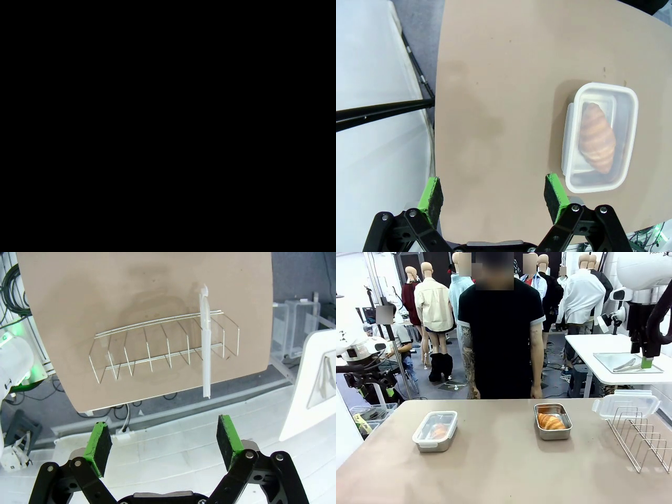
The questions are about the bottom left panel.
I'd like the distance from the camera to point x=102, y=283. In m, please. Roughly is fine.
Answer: ~0.35 m
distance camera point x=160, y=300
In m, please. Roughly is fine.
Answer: ~0.39 m
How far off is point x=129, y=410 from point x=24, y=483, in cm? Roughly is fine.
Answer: ~149 cm
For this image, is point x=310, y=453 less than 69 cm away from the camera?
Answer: no
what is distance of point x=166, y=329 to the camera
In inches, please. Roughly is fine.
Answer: ~17 in
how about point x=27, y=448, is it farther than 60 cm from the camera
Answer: yes
